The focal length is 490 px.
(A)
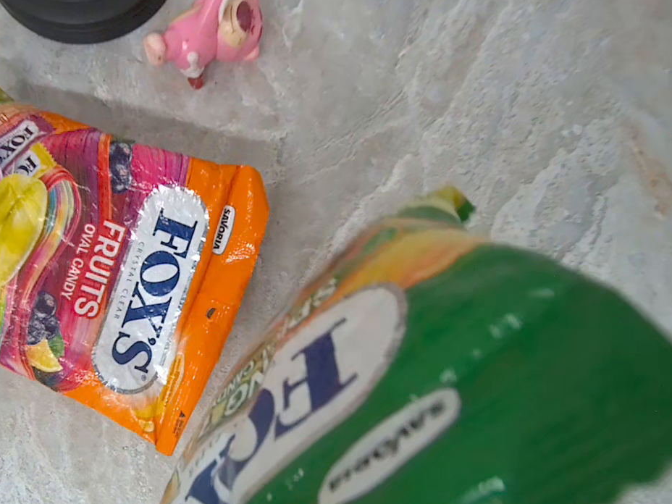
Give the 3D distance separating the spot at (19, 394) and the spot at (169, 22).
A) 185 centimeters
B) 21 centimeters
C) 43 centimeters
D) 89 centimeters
B) 21 centimeters
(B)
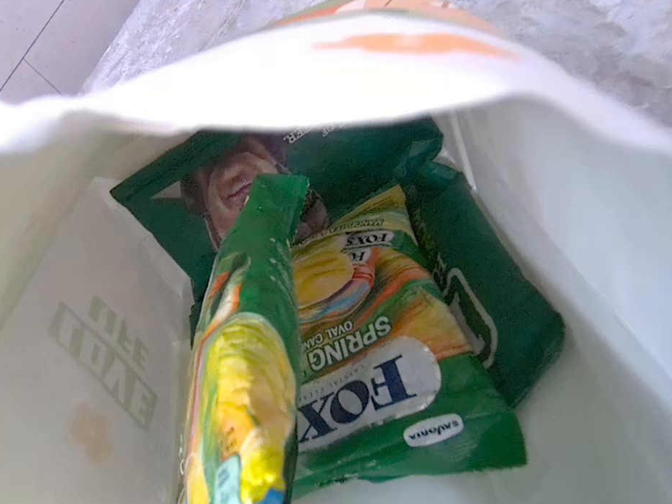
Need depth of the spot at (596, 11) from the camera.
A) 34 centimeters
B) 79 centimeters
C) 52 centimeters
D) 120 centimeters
A) 34 centimeters
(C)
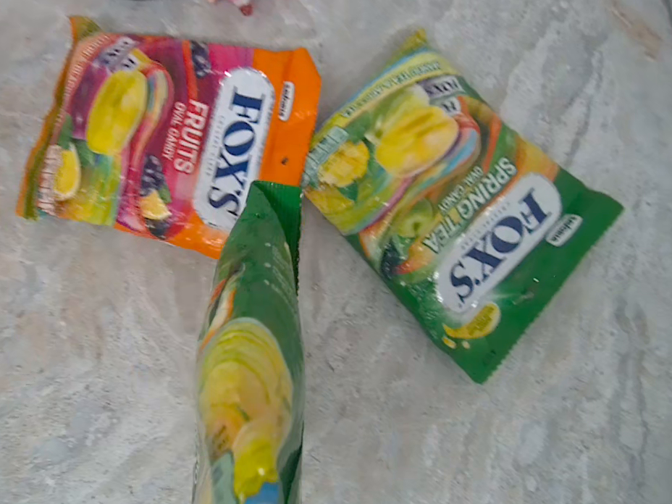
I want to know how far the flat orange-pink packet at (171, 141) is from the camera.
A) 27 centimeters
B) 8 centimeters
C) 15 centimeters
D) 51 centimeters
A) 27 centimeters
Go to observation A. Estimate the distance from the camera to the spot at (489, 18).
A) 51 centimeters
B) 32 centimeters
B) 32 centimeters
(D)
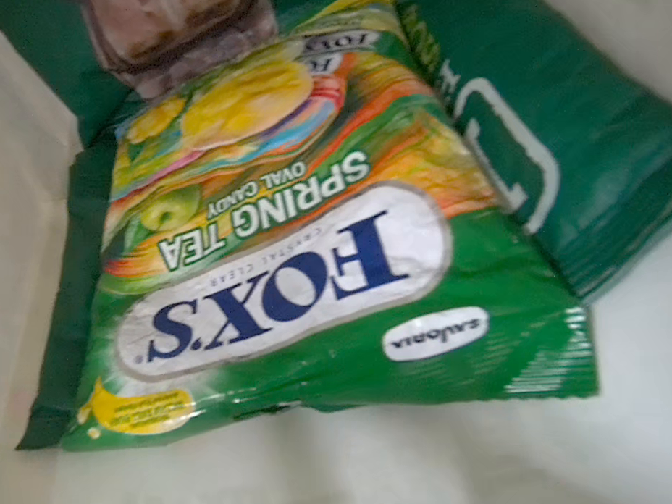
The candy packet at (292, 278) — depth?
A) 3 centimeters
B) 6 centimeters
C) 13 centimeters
C) 13 centimeters
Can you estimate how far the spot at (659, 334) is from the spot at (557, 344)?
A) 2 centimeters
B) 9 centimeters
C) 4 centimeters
A) 2 centimeters
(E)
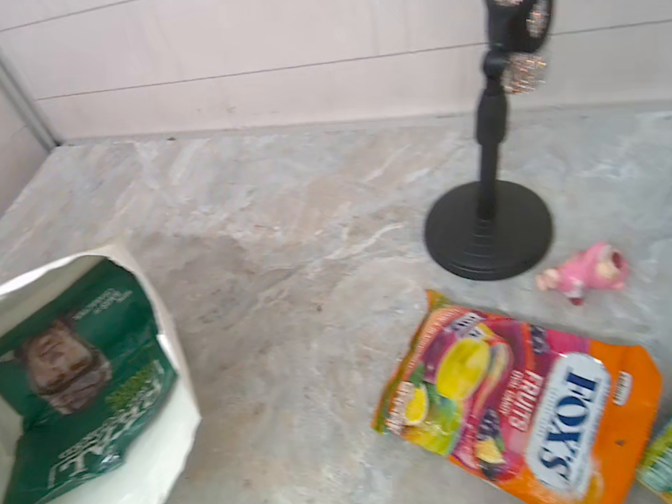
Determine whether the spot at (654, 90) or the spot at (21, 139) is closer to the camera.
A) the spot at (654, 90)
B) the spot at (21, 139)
A) the spot at (654, 90)
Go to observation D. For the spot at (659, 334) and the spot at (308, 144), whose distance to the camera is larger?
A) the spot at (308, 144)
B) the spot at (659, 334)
A) the spot at (308, 144)
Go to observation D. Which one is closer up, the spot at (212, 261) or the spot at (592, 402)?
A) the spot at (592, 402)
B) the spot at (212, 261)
A) the spot at (592, 402)
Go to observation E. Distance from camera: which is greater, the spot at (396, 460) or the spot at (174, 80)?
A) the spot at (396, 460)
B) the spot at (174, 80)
B) the spot at (174, 80)
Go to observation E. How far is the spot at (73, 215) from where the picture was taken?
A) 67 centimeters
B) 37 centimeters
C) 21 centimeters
A) 67 centimeters
